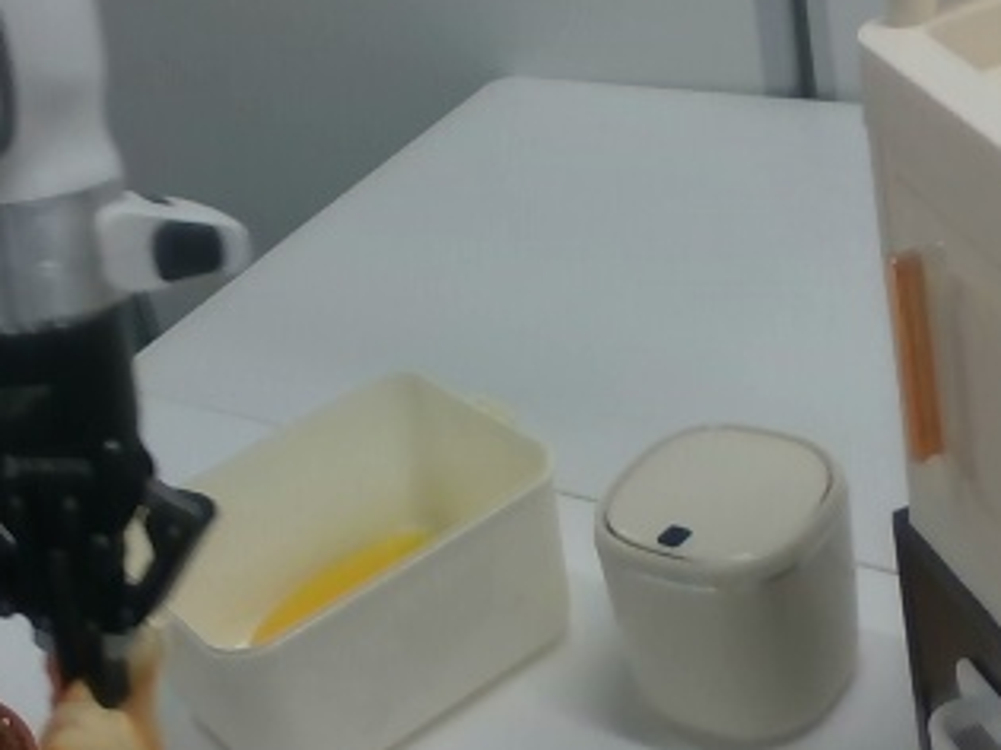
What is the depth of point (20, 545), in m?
0.815
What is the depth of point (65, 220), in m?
0.749
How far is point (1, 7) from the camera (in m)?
0.715
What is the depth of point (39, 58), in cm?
72.8
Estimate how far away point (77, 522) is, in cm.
80.0
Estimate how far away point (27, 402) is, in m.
0.769
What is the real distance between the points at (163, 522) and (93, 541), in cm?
3.6
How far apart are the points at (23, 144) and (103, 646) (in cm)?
22.4
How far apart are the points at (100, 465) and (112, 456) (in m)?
0.007
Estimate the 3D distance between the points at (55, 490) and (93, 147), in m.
0.146
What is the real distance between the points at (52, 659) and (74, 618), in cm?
2.1
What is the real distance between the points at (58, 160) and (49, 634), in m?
0.212
